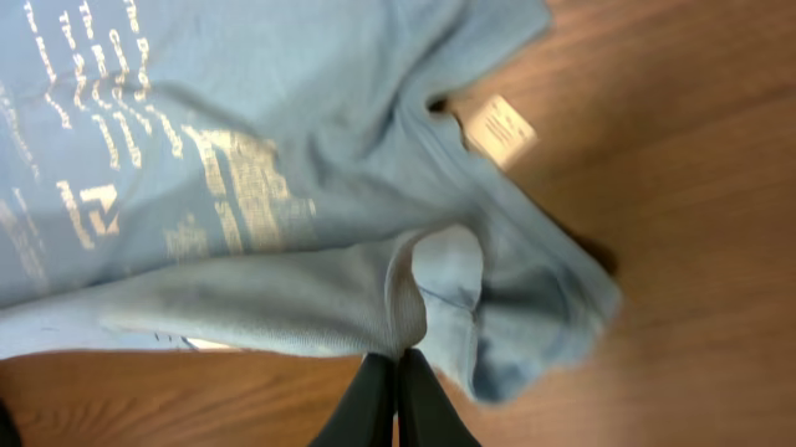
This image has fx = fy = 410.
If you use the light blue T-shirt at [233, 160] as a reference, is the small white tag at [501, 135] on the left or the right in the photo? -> right
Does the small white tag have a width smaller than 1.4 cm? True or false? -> false
